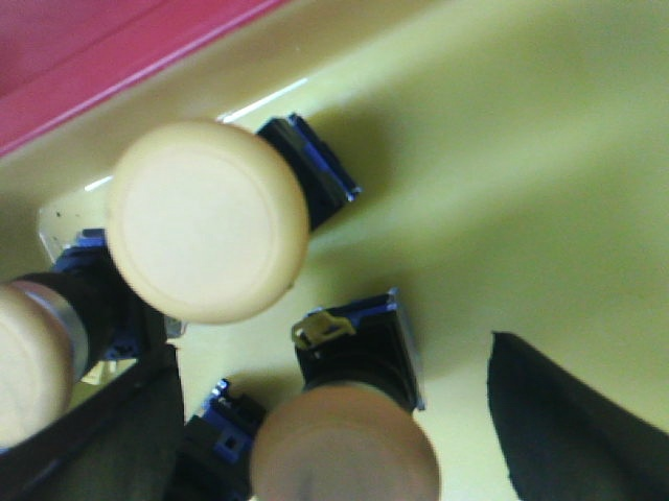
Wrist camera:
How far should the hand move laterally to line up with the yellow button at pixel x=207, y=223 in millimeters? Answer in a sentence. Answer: To line the gripper up with the yellow button at pixel x=207, y=223, it needs to move 25 mm to the left.
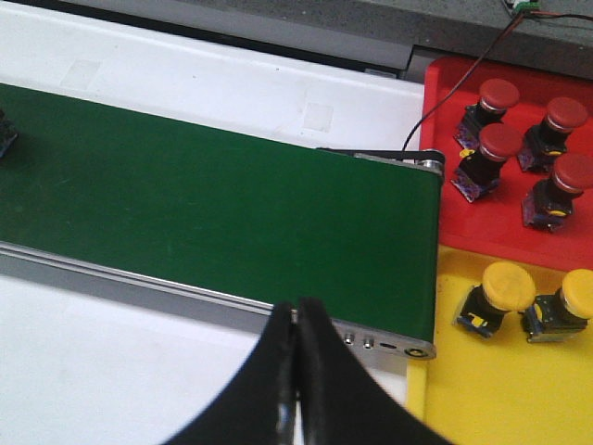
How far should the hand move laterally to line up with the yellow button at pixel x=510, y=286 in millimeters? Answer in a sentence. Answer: To line the gripper up with the yellow button at pixel x=510, y=286, it needs to move 151 mm to the right.
